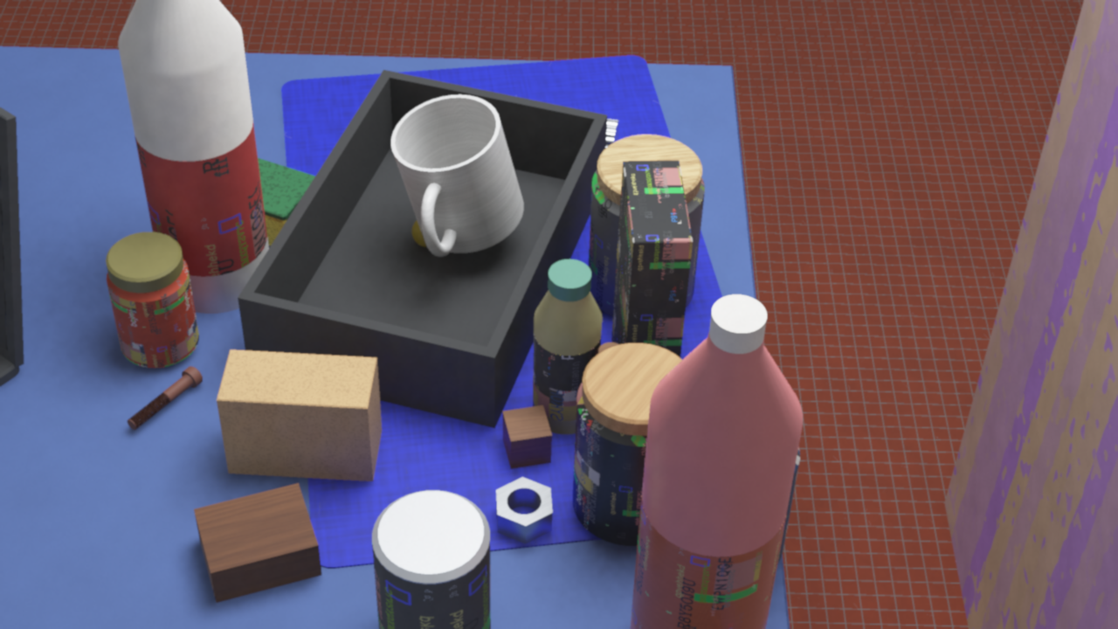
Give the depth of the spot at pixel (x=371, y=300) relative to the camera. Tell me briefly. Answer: About 138 centimetres.
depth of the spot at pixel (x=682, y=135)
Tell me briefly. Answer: That's 155 centimetres.
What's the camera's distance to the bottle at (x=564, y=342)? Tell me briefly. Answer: That's 122 centimetres.
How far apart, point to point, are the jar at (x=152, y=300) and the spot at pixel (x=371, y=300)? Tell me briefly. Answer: roughly 19 centimetres
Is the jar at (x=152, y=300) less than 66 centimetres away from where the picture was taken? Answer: no
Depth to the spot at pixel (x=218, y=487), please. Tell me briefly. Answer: I'd estimate 125 centimetres.
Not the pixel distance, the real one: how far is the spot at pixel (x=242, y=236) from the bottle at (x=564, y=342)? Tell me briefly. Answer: 29 centimetres or so.
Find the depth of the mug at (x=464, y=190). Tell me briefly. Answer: I'd say 133 centimetres.
